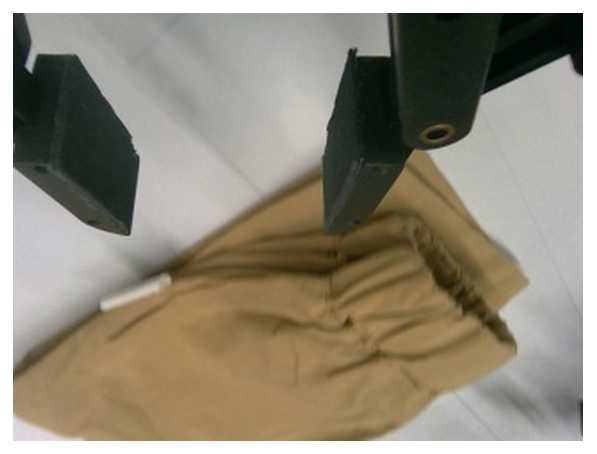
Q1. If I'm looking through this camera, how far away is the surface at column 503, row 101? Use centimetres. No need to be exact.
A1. About 17 cm.

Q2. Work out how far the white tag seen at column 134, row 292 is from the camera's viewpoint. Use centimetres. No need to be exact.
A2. 16 cm.

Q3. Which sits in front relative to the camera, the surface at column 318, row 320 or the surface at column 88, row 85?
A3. The surface at column 88, row 85 sits closer.

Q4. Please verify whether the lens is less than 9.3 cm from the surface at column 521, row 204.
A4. No.

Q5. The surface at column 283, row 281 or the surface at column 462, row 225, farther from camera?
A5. The surface at column 462, row 225 is more distant.

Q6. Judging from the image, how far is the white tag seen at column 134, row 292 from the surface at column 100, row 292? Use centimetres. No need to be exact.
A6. Close to 2 cm.

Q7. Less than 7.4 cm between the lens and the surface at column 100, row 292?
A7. No.

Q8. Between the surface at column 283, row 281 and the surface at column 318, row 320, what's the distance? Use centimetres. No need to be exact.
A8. Roughly 2 cm in a straight line.

